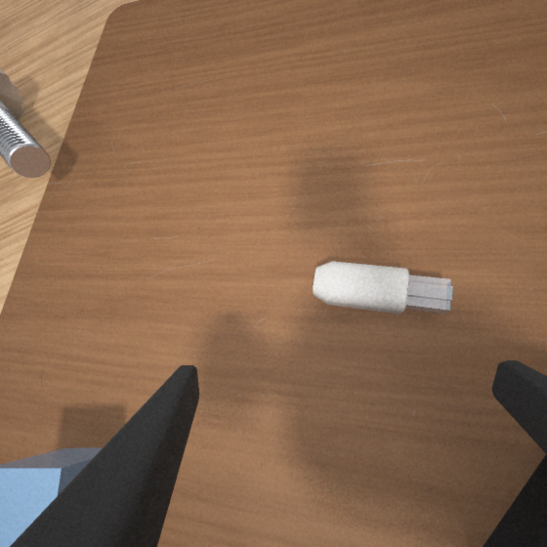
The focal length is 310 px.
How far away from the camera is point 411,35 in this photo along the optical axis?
164mm

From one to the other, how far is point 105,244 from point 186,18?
17.2 centimetres

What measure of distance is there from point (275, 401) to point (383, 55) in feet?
0.600

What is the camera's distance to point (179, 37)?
210 mm

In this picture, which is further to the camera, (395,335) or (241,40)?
(241,40)

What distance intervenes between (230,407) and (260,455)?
0.021 metres

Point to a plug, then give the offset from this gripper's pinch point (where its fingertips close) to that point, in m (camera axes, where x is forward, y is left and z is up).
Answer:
[380, 288], offset (0.019, -0.017, 0.027)

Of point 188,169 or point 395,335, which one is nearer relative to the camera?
point 395,335

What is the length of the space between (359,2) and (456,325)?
19.1 cm

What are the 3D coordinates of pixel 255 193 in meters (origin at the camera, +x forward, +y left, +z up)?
(0.156, 0.009, 0.040)

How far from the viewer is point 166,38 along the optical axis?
0.213 metres

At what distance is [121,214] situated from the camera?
173 mm

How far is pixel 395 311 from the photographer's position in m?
0.115

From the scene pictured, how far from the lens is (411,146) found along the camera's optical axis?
0.144 m

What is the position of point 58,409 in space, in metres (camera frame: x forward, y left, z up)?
(0.145, 0.101, -0.064)

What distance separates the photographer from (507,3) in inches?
6.16

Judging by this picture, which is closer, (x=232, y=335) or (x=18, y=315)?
(x=232, y=335)

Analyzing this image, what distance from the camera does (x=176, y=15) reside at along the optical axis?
21.9 centimetres
